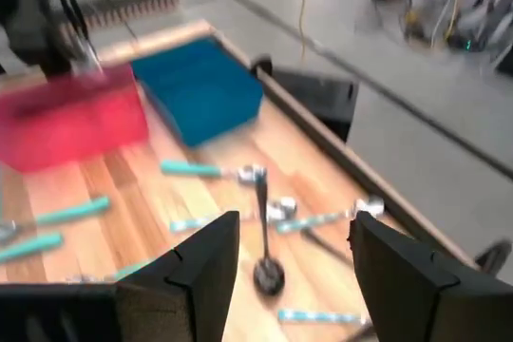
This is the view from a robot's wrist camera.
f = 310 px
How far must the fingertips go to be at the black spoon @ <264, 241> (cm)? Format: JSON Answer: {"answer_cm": 36.9}
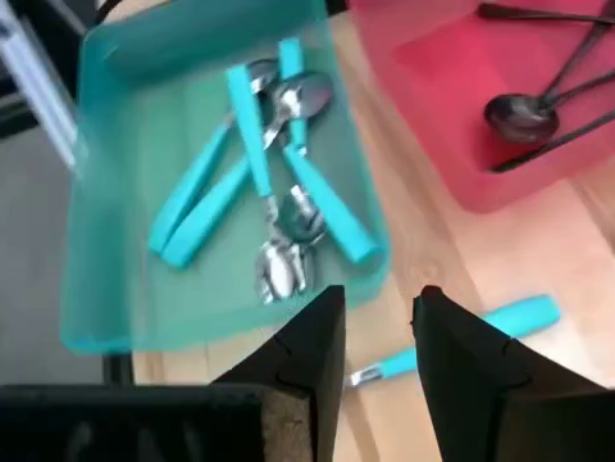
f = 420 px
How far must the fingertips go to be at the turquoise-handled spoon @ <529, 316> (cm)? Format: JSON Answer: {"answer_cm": 16.8}
